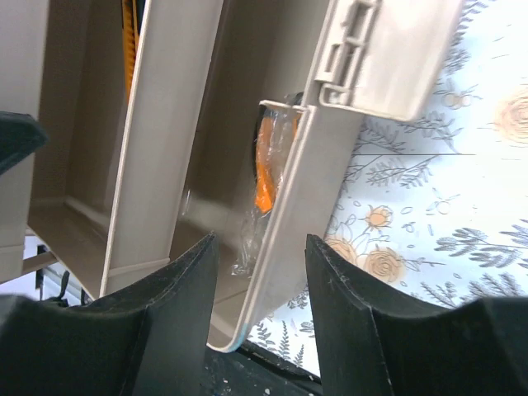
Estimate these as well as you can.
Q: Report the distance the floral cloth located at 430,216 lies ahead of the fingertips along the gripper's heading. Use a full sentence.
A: Projected onto the approach axis, the distance from the fingertips to the floral cloth located at 430,216 comes to 6.4 centimeters.
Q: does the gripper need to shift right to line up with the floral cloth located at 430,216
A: Yes
